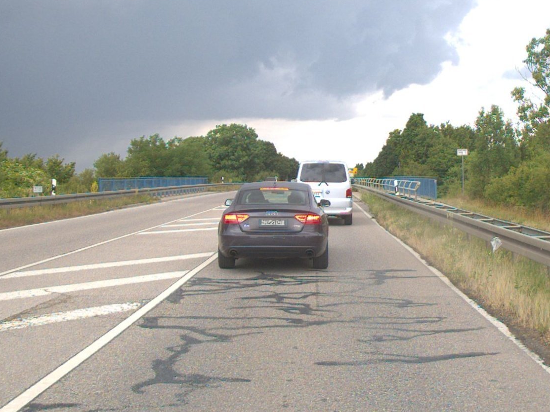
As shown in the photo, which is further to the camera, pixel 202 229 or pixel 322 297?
pixel 202 229

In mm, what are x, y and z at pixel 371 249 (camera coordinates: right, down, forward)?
(2025, 878, 16610)

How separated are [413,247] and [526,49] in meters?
12.5

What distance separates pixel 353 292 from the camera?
10639 mm

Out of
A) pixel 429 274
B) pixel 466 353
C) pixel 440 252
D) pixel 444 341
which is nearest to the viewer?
pixel 466 353

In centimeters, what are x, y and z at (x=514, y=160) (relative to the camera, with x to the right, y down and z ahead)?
(1188, -215, 3878)

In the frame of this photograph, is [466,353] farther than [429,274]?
No

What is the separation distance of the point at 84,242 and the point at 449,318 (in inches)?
477

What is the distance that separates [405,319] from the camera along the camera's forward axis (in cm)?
869

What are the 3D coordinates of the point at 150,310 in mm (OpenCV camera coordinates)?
(-1401, 1129, 9275)

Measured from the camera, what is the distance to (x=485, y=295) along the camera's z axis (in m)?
9.95

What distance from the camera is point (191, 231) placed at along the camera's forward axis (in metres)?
22.5

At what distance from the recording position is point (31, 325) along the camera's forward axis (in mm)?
8509

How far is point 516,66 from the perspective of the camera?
2627 cm

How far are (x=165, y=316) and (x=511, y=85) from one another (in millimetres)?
20297

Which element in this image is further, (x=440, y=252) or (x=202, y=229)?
(x=202, y=229)

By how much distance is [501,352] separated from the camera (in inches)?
276

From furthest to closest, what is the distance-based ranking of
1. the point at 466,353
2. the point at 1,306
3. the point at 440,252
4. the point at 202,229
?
the point at 202,229, the point at 440,252, the point at 1,306, the point at 466,353

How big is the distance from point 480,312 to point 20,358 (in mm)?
4900

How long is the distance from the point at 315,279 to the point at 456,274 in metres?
2.13

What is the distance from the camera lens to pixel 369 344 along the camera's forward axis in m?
7.40

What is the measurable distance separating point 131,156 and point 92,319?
70450 mm

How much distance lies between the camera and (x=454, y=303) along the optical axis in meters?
9.67
